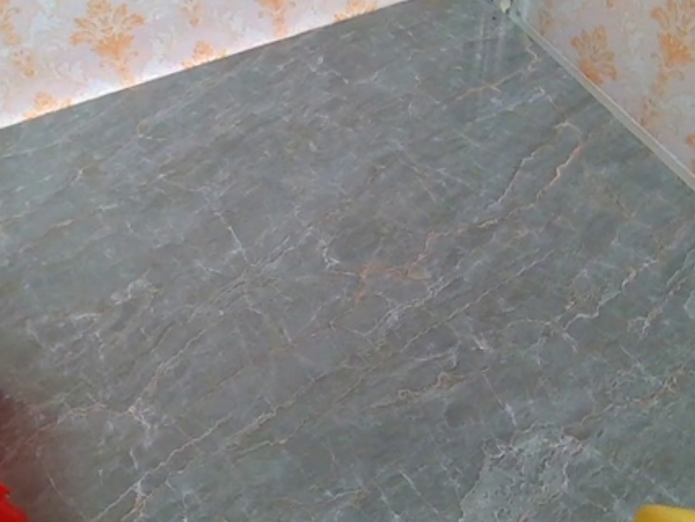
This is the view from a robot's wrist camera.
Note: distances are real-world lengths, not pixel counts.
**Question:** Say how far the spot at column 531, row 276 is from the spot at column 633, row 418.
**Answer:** 9.6 centimetres.

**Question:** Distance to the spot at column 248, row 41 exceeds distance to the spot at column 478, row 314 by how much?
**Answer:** 20.8 centimetres.

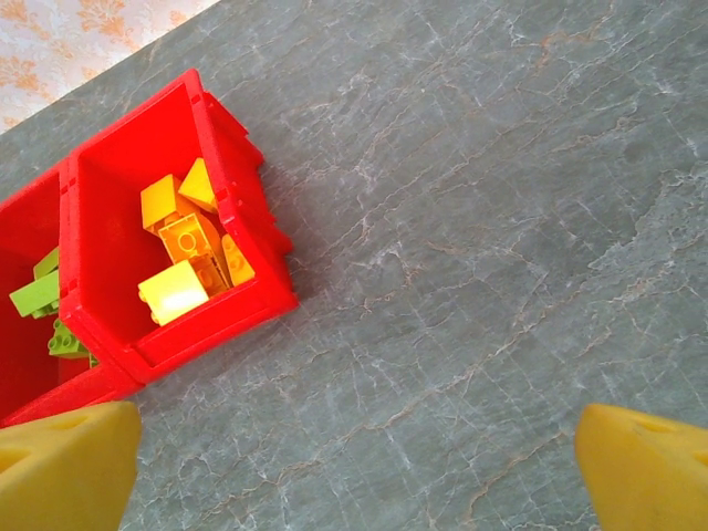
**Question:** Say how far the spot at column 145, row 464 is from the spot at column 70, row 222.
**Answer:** 17.2 centimetres.

